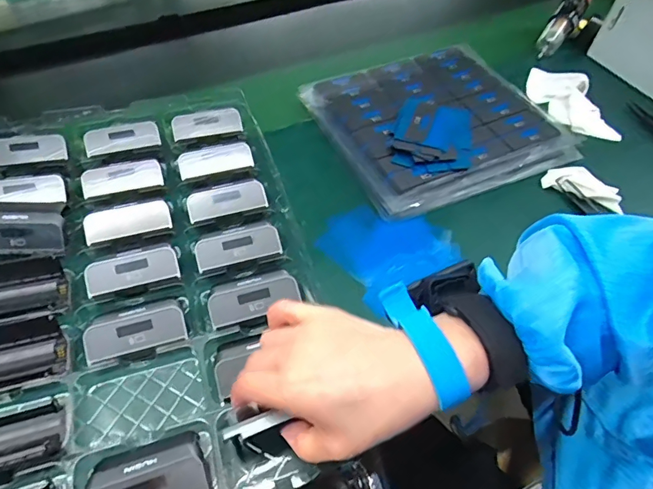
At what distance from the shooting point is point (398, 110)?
0.525m

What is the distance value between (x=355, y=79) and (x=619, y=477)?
50.1 cm

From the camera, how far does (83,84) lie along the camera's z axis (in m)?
1.106

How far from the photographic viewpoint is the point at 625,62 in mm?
630

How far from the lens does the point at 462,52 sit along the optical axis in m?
0.611

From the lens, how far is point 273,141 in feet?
1.730

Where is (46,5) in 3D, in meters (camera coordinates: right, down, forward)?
(-0.815, -0.696, 1.293)

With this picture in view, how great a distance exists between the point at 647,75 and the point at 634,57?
31 mm

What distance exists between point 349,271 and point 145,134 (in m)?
0.272

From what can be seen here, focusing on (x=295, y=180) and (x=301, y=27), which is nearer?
(x=295, y=180)

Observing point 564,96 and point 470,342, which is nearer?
point 470,342

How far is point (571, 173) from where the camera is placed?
474 mm

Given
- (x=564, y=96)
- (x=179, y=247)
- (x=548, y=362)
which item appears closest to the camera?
(x=548, y=362)

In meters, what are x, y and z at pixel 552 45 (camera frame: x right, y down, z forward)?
(0.333, -0.293, 0.654)

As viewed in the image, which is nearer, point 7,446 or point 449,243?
point 7,446

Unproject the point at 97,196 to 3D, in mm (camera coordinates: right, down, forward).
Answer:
(-225, -47, 438)

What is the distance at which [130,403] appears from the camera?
33.6 centimetres

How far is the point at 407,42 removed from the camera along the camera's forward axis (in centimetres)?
87.1

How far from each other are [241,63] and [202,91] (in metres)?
0.136

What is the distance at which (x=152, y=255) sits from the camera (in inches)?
15.23

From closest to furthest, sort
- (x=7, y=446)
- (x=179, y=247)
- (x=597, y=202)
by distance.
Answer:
(x=7, y=446) < (x=179, y=247) < (x=597, y=202)

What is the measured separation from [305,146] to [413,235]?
0.579ft

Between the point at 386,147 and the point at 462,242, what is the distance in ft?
0.517
